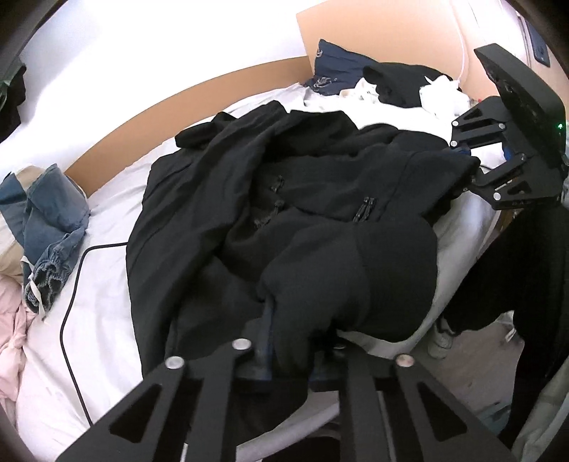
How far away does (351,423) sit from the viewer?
0.131 feet

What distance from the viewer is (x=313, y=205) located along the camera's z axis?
211 millimetres

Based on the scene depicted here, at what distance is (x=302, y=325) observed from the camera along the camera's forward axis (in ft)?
0.26

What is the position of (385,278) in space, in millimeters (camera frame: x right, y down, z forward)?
(40, 14, 79)

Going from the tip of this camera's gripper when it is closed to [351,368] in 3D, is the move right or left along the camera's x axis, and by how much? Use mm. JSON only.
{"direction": "right", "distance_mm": 23}

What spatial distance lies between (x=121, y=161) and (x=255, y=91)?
0.79m

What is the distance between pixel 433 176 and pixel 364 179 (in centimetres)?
7.0

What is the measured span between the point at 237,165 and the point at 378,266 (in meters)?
0.23

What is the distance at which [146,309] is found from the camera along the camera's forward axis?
143 mm

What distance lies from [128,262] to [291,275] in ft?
0.68

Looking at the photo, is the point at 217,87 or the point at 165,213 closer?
the point at 165,213

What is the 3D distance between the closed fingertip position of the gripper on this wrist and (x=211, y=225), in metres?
0.11

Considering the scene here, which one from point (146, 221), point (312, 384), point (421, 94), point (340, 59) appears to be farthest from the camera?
point (340, 59)

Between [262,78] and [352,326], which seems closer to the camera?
[352,326]

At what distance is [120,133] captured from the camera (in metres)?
0.72

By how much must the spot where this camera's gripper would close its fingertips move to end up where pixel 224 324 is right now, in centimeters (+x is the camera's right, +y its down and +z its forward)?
(-4.0, 2.1, 0.6)

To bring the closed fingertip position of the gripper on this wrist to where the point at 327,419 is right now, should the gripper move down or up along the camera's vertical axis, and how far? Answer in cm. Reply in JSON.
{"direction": "down", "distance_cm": 6.7}

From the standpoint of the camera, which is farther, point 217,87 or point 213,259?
point 217,87

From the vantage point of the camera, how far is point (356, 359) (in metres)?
0.07

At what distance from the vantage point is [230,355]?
2.80 inches

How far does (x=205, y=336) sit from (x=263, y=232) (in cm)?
10.1

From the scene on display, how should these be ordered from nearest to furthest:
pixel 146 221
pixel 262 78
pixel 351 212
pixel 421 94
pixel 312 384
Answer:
1. pixel 312 384
2. pixel 351 212
3. pixel 146 221
4. pixel 421 94
5. pixel 262 78

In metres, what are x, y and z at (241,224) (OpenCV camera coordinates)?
(-0.041, -0.017, 0.205)

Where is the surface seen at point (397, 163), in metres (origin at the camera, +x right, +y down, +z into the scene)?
(0.104, -0.073, 0.173)

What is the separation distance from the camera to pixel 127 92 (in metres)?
0.65

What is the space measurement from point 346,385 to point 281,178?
230 mm

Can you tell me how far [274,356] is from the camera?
7.5 centimetres
